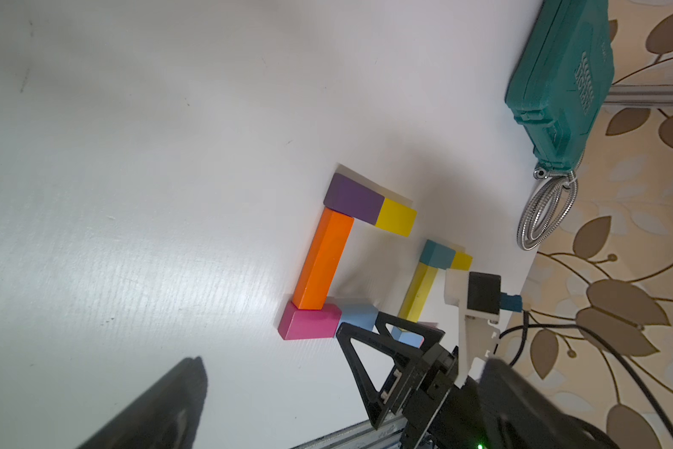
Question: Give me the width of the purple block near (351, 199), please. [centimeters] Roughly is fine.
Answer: roughly 3 cm

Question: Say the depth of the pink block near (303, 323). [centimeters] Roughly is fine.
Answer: That's 26 cm.

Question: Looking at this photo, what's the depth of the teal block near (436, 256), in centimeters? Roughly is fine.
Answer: I'd say 38 cm.

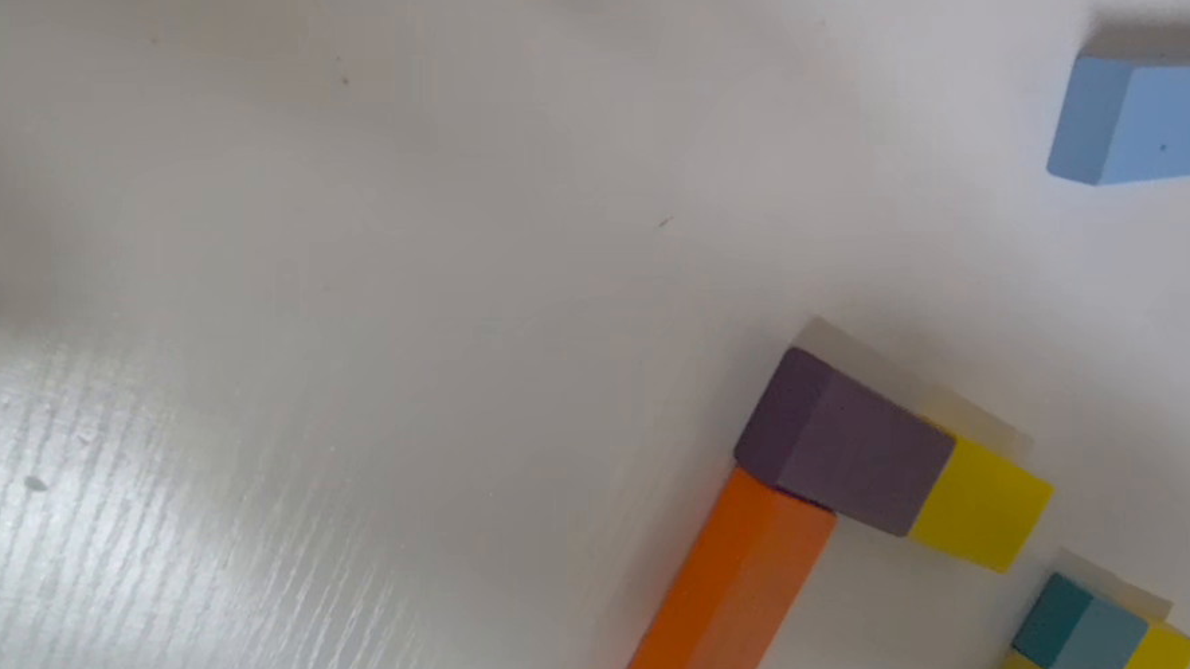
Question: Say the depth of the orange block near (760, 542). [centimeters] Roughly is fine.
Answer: That's 21 cm.

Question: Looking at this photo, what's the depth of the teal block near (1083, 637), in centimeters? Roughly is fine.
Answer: I'd say 32 cm.

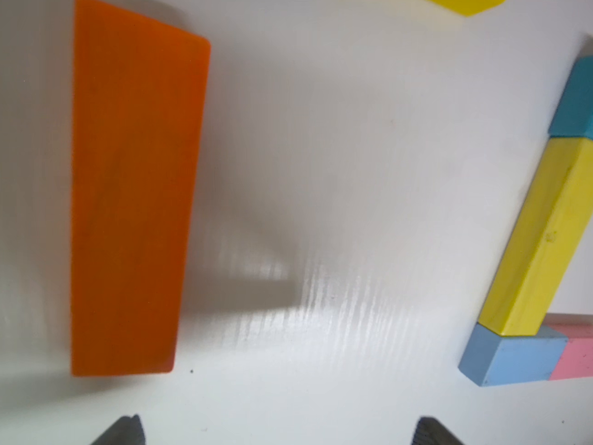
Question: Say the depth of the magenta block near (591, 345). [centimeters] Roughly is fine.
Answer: That's 18 cm.

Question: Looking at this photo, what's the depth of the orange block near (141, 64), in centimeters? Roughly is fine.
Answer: I'd say 7 cm.

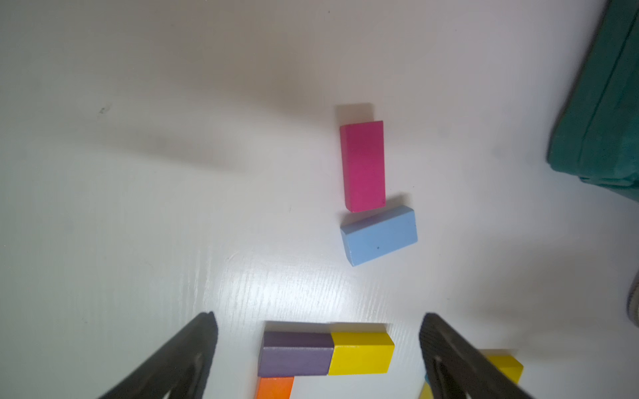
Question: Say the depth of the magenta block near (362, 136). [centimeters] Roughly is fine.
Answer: That's 16 cm.

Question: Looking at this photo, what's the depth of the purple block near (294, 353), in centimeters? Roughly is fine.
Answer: I'd say 18 cm.

